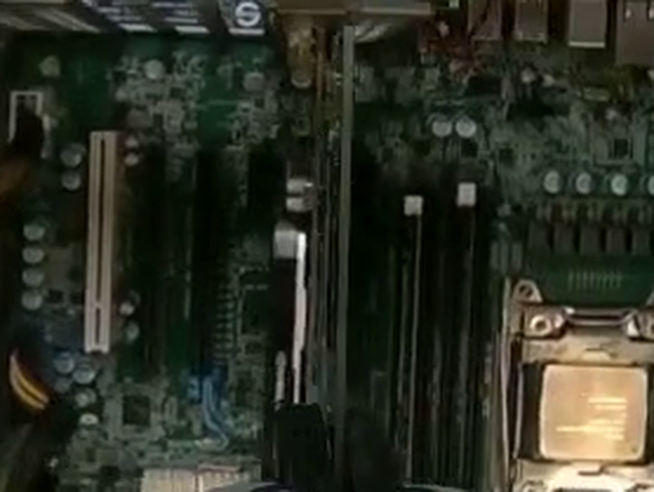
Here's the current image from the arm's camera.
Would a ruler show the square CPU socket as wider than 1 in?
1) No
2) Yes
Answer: 2
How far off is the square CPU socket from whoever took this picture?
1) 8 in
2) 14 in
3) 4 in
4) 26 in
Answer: 2
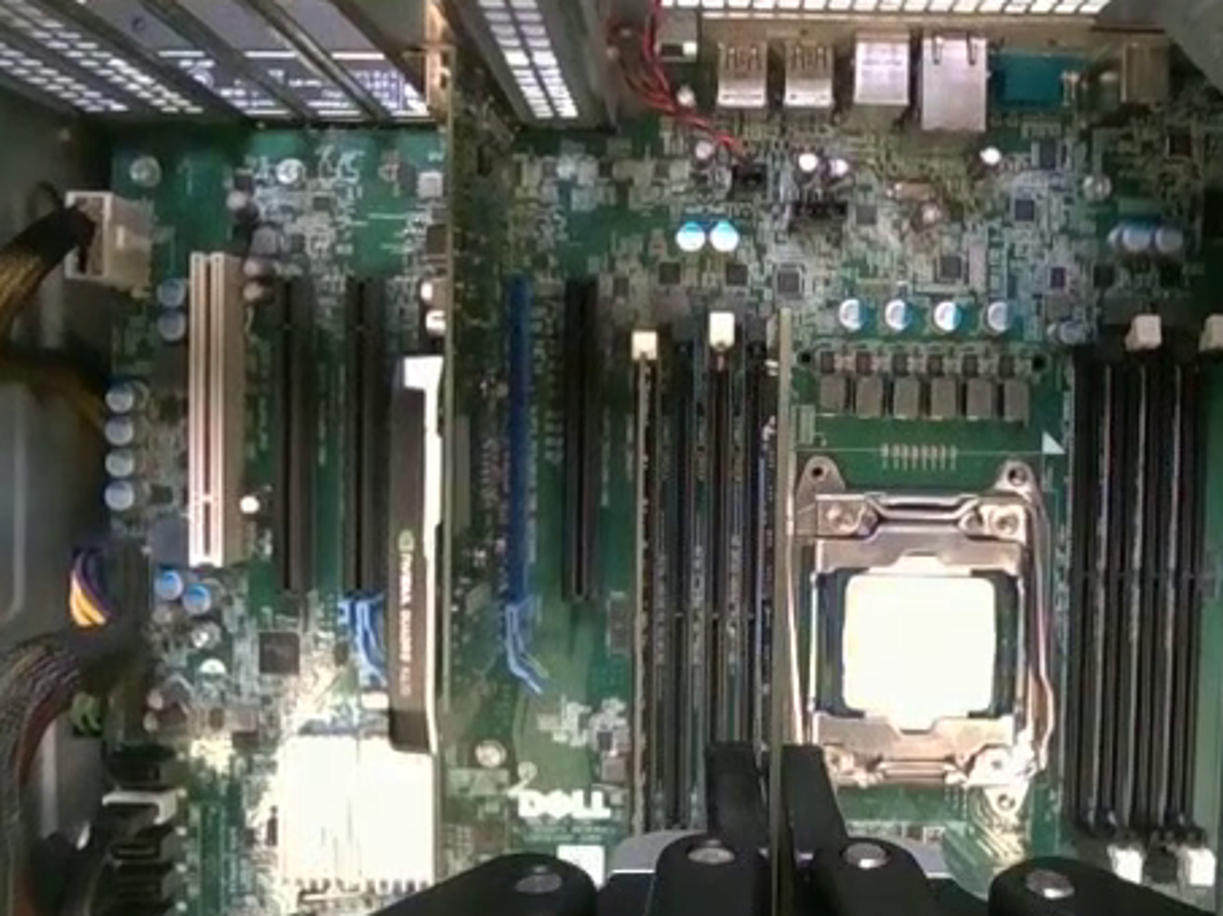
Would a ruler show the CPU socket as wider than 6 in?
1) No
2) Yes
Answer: 1
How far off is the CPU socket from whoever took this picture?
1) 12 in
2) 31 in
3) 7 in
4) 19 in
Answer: 1
